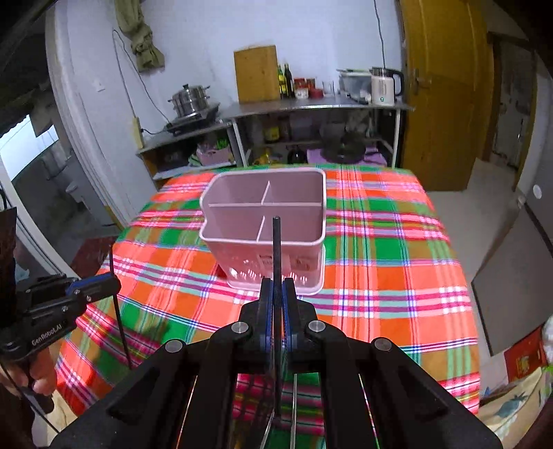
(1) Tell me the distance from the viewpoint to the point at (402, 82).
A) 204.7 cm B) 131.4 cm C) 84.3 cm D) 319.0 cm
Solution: C) 84.3 cm
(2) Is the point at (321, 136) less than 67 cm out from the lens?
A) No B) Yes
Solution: A) No
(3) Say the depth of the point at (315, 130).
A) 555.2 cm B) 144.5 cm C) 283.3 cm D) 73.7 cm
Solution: B) 144.5 cm
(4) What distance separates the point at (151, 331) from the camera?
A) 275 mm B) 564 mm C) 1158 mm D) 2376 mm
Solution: A) 275 mm
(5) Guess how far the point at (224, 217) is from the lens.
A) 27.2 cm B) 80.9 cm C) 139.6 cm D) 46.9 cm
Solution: A) 27.2 cm
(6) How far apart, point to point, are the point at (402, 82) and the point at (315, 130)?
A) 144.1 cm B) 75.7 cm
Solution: B) 75.7 cm
